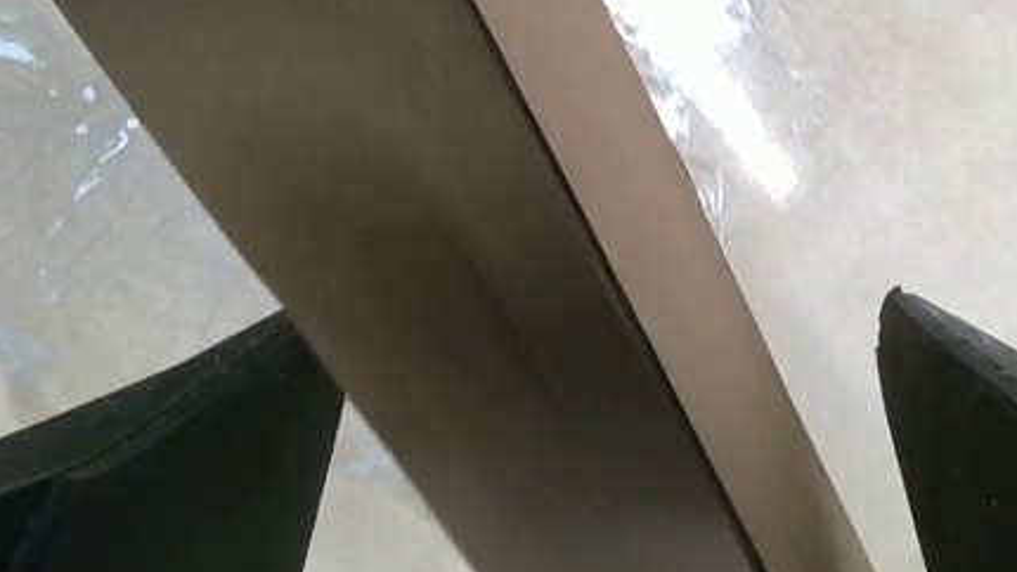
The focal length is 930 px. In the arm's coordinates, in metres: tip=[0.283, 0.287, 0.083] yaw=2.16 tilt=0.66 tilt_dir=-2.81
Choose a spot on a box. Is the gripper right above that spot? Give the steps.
Box: pixel (389, 209)
Where the gripper would land: (610, 310)
Gap right in the image ≈ -0.033 m
Gap up in the image ≈ 0.023 m
Image right, in the arm's axes = (cos(yaw), sin(yaw)) = (cos(2.16), sin(2.16)) = (-0.556, 0.831)
Image up, in the arm's axes = (-sin(yaw), cos(yaw)) = (-0.831, -0.556)
Move = gap right · image right + gap up · image up = -0.033 · (-0.556, 0.831) + 0.023 · (-0.831, -0.556) = (-0.001, -0.040) m
Goal = tip + move = (0.283, 0.287) + (-0.001, -0.040) = (0.282, 0.247) m
Length of the move = √((-0.001)² + (-0.040)²) = 0.040 m
Lined up (within 0.02 m)? 0.040 ≥ 0.02, so no
